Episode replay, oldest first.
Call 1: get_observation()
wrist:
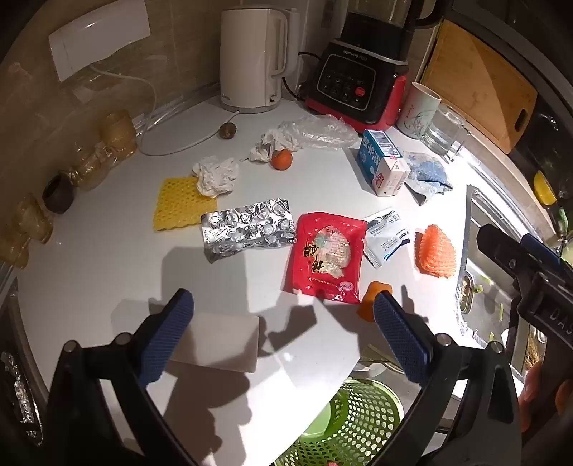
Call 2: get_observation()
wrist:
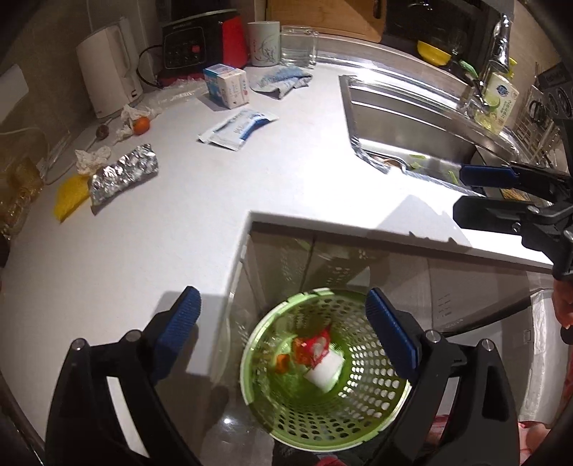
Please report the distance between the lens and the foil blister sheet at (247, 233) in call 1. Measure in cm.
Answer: 28.5 cm from the camera.
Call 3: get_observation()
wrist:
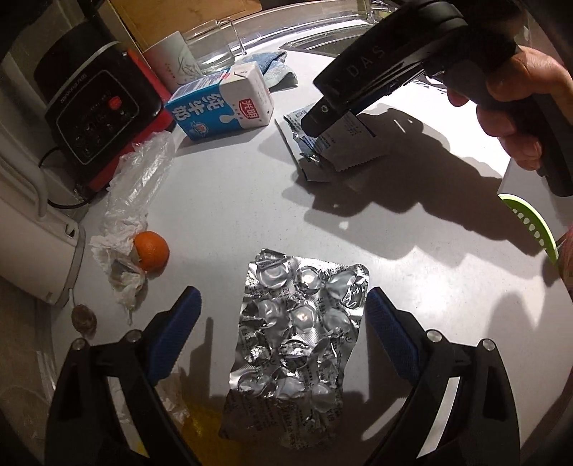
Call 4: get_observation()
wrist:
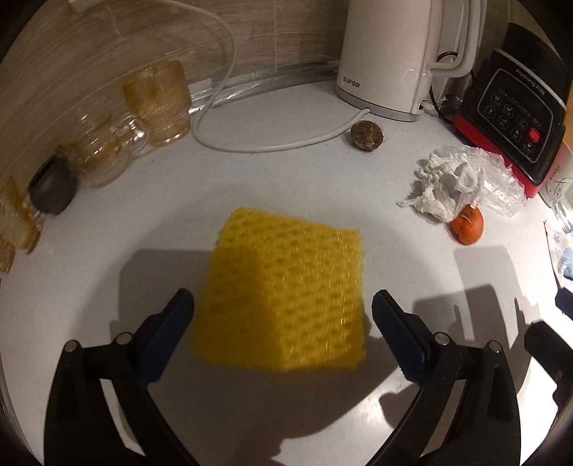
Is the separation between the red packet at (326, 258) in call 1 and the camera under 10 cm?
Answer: no
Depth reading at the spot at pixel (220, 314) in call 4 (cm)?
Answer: I'd estimate 10.7 cm.
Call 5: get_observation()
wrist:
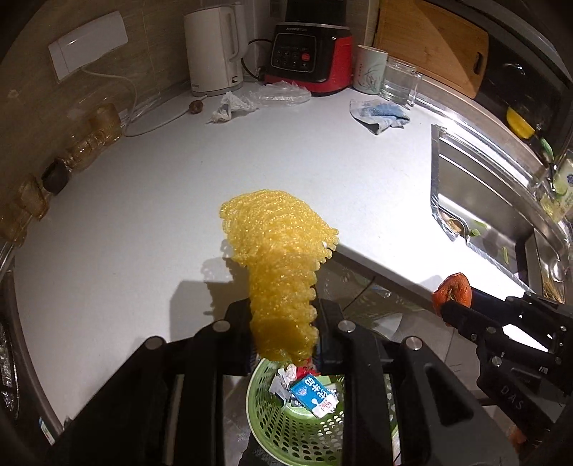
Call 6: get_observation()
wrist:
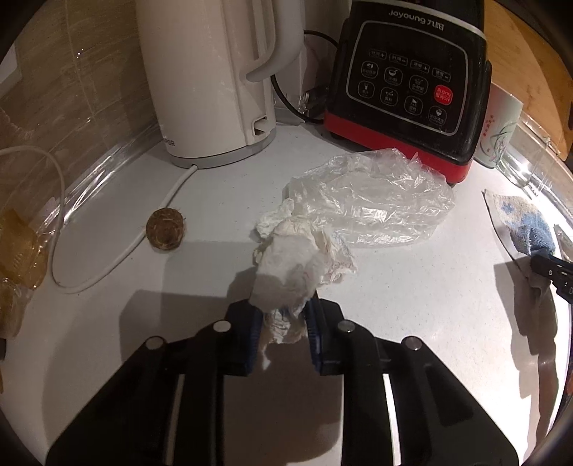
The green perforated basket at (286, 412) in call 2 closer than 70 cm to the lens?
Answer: yes
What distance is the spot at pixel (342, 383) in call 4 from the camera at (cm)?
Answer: 9.8 cm from the camera.
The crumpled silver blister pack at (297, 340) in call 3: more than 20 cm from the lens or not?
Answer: no
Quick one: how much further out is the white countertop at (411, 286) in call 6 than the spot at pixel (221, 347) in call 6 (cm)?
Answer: Just about 6.6 cm.
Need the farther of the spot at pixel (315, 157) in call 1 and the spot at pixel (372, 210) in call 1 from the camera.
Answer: The spot at pixel (315, 157) in call 1 is farther.
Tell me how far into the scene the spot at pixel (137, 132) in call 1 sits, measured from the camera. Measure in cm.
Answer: Roughly 38.2 cm.
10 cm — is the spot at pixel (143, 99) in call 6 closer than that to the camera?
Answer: no
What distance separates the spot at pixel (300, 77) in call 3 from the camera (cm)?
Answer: It's 25.8 cm away.
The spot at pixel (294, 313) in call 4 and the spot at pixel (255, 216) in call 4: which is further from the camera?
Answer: The spot at pixel (255, 216) in call 4 lies farther out.
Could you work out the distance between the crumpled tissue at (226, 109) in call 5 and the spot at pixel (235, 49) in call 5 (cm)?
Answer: My estimate is 21.0 cm.
